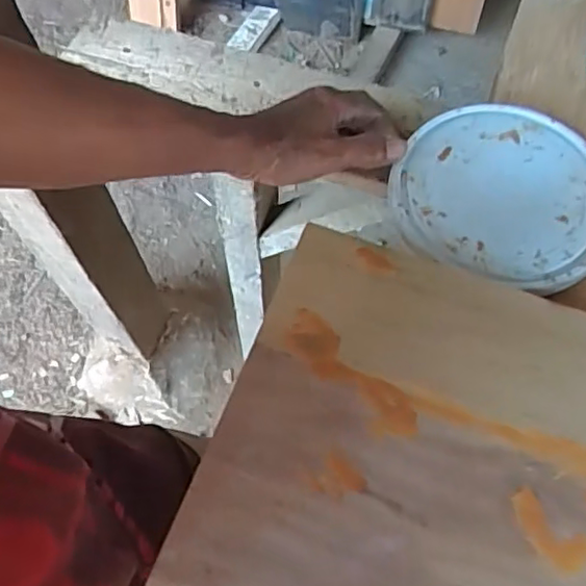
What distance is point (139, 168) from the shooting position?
1.416ft

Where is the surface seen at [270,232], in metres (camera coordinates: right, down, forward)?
(-0.027, -0.071, 0.742)

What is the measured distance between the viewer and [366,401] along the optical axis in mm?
415

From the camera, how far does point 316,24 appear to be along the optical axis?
1791mm

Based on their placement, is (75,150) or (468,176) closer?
(75,150)

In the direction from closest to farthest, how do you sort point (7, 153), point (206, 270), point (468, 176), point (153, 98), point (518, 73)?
point (7, 153)
point (153, 98)
point (468, 176)
point (518, 73)
point (206, 270)

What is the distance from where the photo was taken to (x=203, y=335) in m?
1.332

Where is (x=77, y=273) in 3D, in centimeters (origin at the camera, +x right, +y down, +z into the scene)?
(-31.4, -2.9, 91.7)

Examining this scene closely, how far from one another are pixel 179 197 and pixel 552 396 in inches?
48.78

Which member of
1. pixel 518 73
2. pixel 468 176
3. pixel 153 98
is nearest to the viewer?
pixel 153 98

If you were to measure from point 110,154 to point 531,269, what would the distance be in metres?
0.311

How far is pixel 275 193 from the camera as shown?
75.0cm

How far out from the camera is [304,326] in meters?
0.435

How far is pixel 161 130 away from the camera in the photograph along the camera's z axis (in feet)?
1.400

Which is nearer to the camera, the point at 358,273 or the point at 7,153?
the point at 7,153

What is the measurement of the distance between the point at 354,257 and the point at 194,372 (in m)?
0.907

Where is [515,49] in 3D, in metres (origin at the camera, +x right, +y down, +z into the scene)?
(0.206, -0.225, 0.586)

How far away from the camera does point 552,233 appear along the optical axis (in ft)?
1.586

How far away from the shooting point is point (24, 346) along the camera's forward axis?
1.322m

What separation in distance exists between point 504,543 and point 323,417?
0.133m

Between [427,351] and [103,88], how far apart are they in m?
0.273

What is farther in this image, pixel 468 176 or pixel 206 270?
pixel 206 270

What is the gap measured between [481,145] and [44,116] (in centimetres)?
33.7
